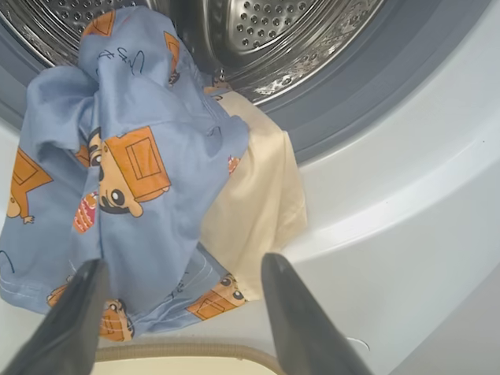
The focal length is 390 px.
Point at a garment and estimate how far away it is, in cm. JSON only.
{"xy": [131, 144], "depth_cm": 18.9}
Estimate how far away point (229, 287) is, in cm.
27.9
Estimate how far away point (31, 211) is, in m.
0.21
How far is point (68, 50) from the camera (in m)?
0.26
